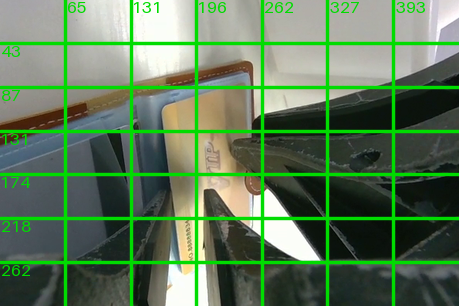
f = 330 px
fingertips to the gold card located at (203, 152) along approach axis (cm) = 1.5
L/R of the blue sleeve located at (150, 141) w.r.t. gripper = left
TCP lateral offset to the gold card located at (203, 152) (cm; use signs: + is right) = 0.8
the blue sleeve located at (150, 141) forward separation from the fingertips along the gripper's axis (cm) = 0.6
